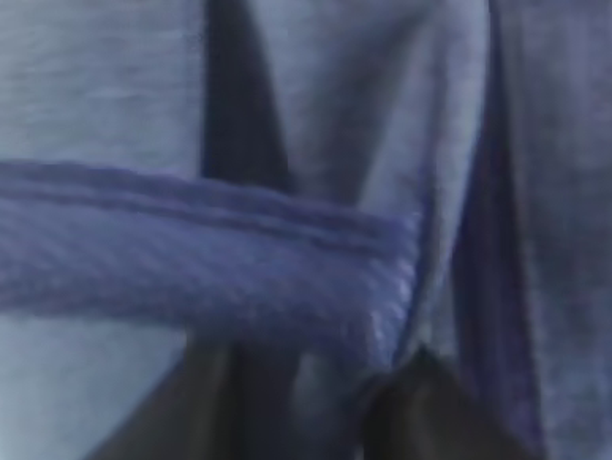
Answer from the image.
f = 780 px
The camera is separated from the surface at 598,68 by 12 cm.
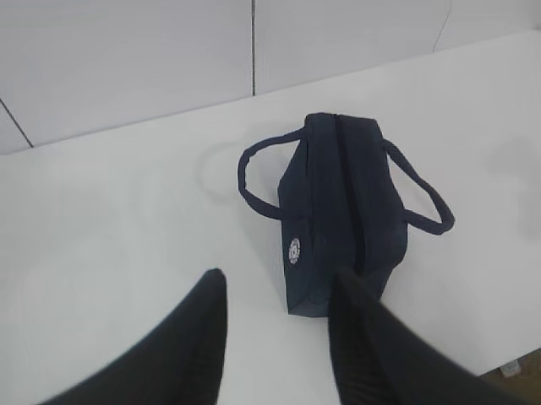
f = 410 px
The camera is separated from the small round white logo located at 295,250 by 54 cm.
